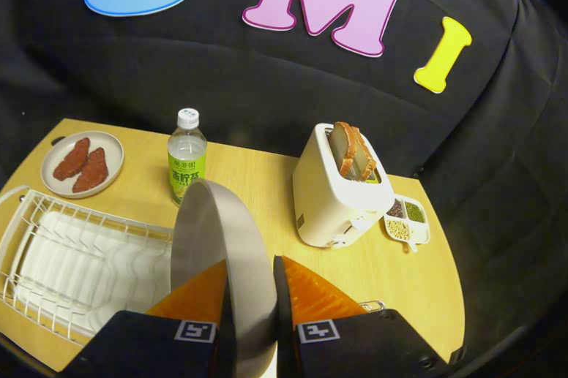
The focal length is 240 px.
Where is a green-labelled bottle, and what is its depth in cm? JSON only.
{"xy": [187, 156], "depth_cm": 32.5}
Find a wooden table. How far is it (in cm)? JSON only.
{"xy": [416, 281], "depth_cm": 38.4}
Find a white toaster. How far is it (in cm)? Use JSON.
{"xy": [335, 194], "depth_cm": 32.6}
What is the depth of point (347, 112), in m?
0.621
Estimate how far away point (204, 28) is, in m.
0.414
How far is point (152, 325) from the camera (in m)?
0.060
